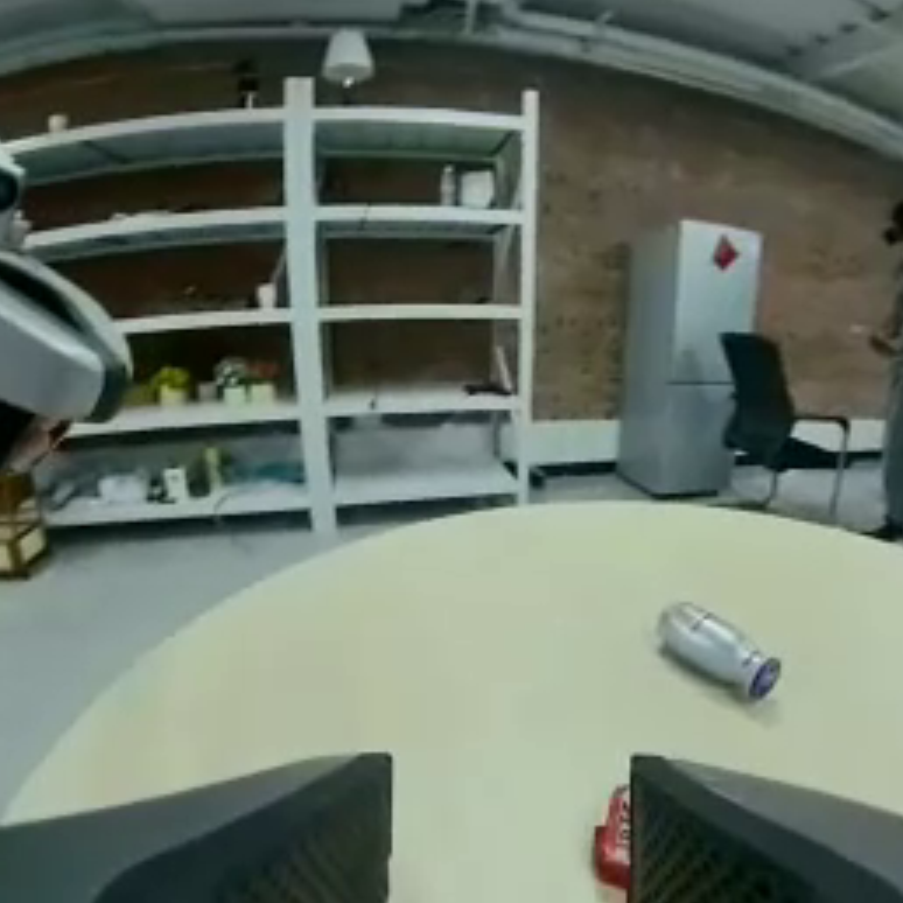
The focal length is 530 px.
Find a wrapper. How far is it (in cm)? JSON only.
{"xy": [610, 834], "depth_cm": 25.6}
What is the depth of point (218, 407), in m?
2.170
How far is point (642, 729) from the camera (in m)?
0.359
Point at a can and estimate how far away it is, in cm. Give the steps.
Location: (715, 649)
Edge pixels: (658, 618), (774, 684)
Span in the image = √((774 - 658)² + (684 - 618)²) = 133 px
Actual span ≈ 10.6 cm
Distance from the camera = focal length · actual span / span in the image = 530 · 10.6 / 133 = 42.2 cm
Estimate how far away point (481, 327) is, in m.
2.838
